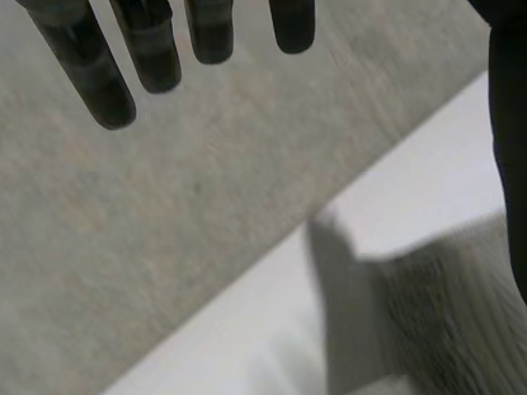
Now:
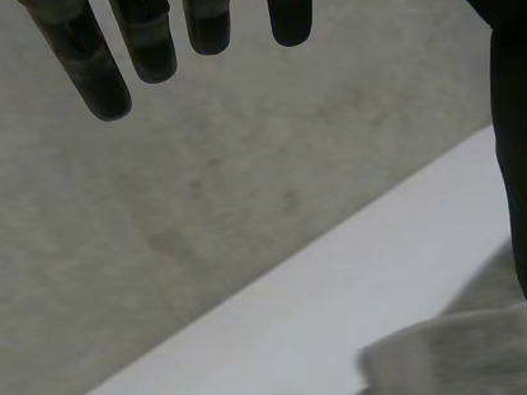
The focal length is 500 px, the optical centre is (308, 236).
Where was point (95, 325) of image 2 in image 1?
[306, 146]
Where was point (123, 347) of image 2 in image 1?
[337, 169]
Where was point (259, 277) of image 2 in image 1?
[474, 80]
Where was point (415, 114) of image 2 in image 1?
out of view
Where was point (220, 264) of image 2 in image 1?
[429, 68]
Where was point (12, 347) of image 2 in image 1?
[227, 173]
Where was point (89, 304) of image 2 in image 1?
[296, 122]
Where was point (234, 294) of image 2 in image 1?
[447, 102]
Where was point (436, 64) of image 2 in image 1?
out of view
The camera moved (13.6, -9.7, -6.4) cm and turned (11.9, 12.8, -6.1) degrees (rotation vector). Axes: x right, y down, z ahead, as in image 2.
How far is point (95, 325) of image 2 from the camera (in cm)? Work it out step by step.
Same point in image 1: (306, 146)
Lens distortion: small
Corrected for the turn = (306, 146) rotated by (-11.9, -12.8, 6.1) degrees = (197, 244)
Shift in x = 197 - 95 = 102 px
Pixels from centre = 197 - 308 = -111 px
Depth = (focal length × move right - pixels from centre × move ahead) / shift = (500 × 13.6 - (-111) × (-6.4)) / 102 = (6800 - 710.4) / 102 = 6089.6 / 102 = 59.7 cm
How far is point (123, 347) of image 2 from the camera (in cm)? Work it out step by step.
Same point in image 1: (337, 169)
Lens distortion: small
Corrected for the turn = (337, 169) rotated by (-11.9, -12.8, 6.1) degrees = (226, 271)
Shift in x = 226 - 123 = 103 px
Pixels from centre = 226 - 308 = -82 px
Depth = (focal length × move right - pixels from centre × move ahead) / shift = (500 × 13.6 - (-82) × (-6.4)) / 103 = (6800 - 524.8) / 103 = 6275.2 / 103 = 60.9 cm
